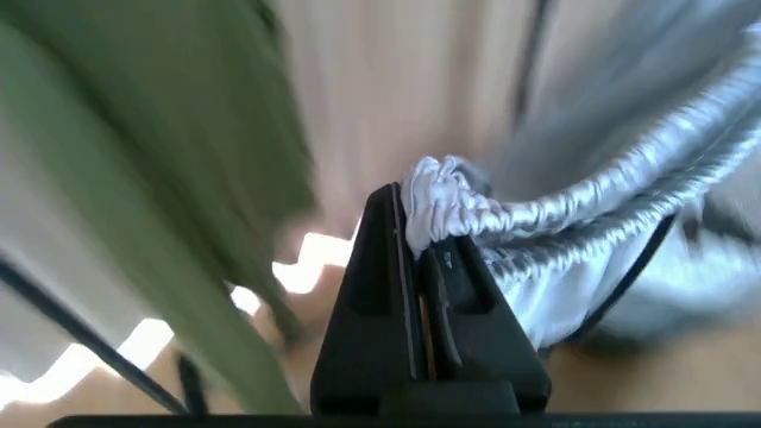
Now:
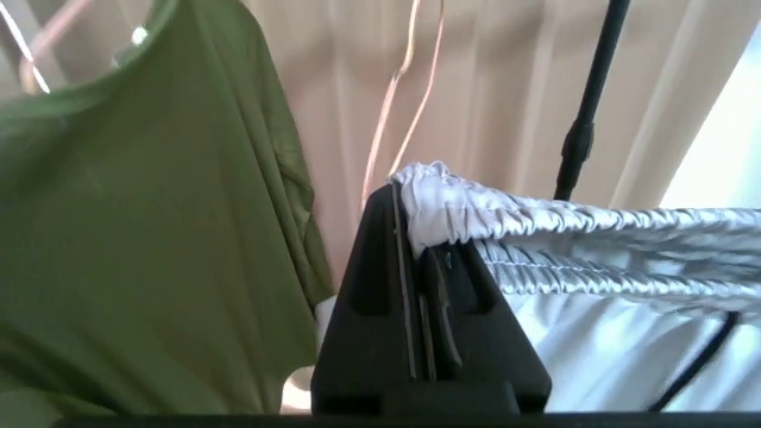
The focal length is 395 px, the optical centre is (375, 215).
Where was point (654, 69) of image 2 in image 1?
out of view
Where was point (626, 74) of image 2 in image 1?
out of view
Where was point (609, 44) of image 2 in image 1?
out of view
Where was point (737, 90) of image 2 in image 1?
out of view
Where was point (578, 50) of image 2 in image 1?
out of view
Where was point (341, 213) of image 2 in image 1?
[313, 80]
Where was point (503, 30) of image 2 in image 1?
out of view
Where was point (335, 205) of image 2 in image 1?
[306, 70]
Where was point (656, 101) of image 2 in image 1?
out of view
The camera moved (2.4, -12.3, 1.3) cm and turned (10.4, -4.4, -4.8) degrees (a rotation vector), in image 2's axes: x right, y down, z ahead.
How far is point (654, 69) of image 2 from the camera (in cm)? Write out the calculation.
Match in image 1: out of view, so can't triangulate
Depth by eye ~ 87.5 cm
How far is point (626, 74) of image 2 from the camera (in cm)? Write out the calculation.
Match in image 1: out of view, so can't triangulate
Depth by eye ~ 85.5 cm
